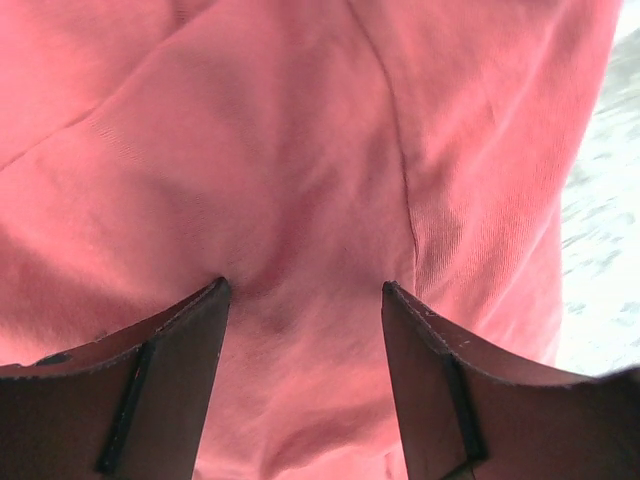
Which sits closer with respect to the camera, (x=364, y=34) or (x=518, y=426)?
(x=518, y=426)

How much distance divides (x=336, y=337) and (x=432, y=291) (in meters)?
0.044

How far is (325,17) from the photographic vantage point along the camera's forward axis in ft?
0.378

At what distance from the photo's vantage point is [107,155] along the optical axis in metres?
0.117

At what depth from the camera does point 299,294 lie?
148 mm

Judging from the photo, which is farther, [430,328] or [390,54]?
[390,54]

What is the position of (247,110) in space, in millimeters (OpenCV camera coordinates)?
(-22, -41, 121)

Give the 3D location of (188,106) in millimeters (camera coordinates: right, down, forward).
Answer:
(-39, -41, 116)

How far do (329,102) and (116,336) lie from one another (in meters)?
0.091

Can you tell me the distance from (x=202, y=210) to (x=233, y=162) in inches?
0.76

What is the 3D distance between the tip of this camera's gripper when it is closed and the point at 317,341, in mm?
25

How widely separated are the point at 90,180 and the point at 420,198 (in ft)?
0.360

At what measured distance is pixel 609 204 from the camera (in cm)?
18.7

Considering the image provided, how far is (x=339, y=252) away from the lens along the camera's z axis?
0.478 ft

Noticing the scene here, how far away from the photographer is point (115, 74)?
0.110 meters

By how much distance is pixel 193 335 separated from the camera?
0.364 ft

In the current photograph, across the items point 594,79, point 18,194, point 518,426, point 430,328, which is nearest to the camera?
point 518,426

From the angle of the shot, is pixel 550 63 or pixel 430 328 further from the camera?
pixel 550 63

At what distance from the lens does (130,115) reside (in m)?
0.114

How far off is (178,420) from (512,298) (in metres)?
0.152

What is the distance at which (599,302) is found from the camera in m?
0.223

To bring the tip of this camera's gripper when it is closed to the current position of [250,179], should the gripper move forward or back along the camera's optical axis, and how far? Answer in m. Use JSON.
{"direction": "back", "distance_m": 0.020}

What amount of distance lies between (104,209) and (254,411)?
3.99 inches

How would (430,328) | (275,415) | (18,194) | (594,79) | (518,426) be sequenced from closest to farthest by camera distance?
(518,426) → (430,328) → (18,194) → (594,79) → (275,415)

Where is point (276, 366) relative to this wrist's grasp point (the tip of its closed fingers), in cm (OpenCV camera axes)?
(-1.1, 3.3, 0.9)

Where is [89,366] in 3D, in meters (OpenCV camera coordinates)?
(-0.040, 0.022, 0.067)

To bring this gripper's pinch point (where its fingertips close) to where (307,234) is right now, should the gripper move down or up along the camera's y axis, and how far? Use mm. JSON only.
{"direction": "up", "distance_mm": 21}
